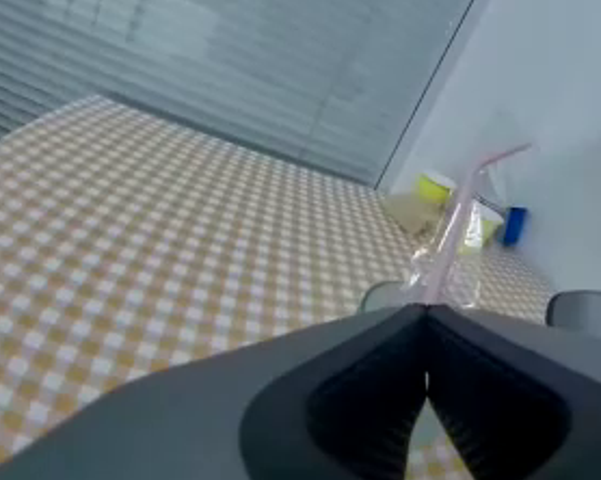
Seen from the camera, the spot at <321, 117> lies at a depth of 55 centimeters.
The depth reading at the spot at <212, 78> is 50 centimeters.
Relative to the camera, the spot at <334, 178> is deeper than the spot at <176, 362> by 35 centimeters.
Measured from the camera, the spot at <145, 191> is 35 centimeters away.
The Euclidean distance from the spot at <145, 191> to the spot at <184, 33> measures 28 centimeters.
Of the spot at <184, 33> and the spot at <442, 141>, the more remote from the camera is the spot at <442, 141>.
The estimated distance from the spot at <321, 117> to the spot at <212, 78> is 19 centimeters.
